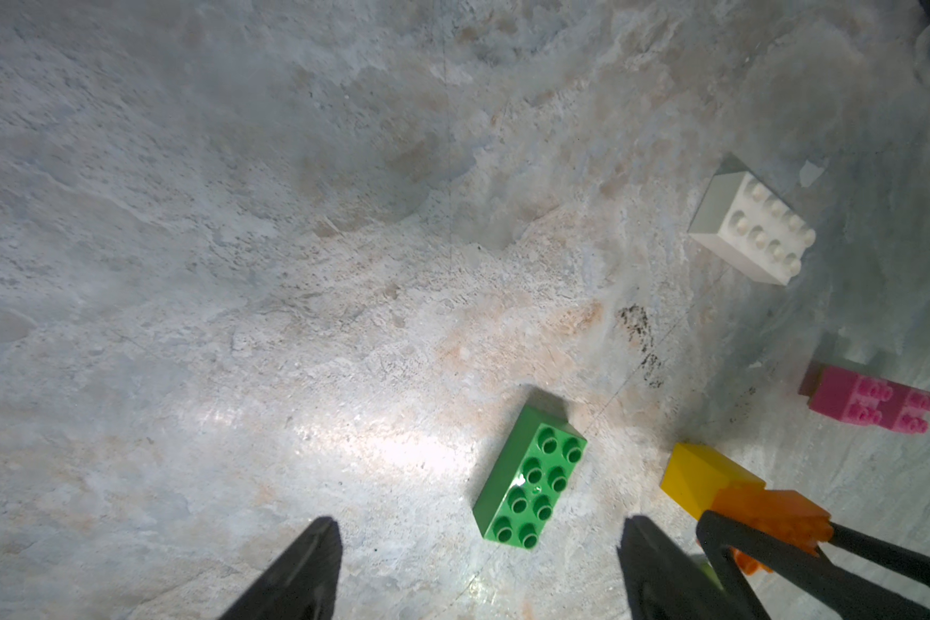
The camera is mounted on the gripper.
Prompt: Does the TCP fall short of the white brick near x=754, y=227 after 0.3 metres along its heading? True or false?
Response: False

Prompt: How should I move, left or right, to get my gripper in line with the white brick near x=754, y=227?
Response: Going by the photo, right.

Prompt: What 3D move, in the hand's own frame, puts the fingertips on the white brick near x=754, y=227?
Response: Go 0.142 metres right, 0.047 metres up and 0.125 metres forward.

